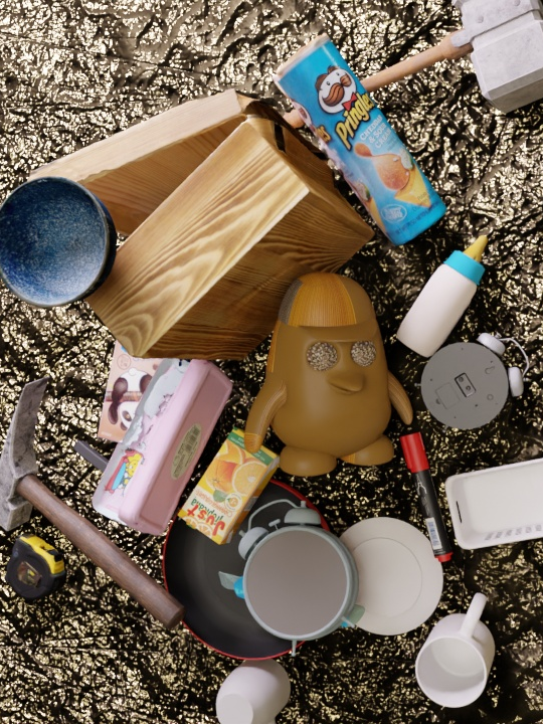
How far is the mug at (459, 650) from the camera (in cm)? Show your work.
Edge pixels: (480, 592), (446, 707)
Actual span across the line of sight: about 12.8 cm
Apparent span = sqrt((480 - 446)^2 + (707 - 592)^2) = 120 px
Focal length: about 920 px
Depth = focal length * actual span / apparent span = 920 * 12.8 / 120 = 98.1 cm
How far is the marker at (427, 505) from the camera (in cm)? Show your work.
Edge pixels: (409, 433), (444, 562)
Actual span across the line of sight: about 15.0 cm
Apparent span = sqrt((444 - 409)^2 + (562 - 433)^2) = 134 px
Depth = focal length * actual span / apparent span = 920 * 15.0 / 134 = 103.0 cm
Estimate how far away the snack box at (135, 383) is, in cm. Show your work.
Edge pixels: (143, 358), (118, 442)
Actual span across the line of sight: about 10.6 cm
Apparent span = sqrt((143 - 118)^2 + (442 - 358)^2) = 88 px
Depth = focal length * actual span / apparent span = 920 * 10.6 / 88 = 110.8 cm
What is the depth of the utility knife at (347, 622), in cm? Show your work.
Edge pixels: (219, 582), (361, 618)
Actual span across the line of sight: about 16.2 cm
Apparent span = sqrt((361 - 219)^2 + (618 - 582)^2) = 146 px
Depth = focal length * actual span / apparent span = 920 * 16.2 / 146 = 102.1 cm
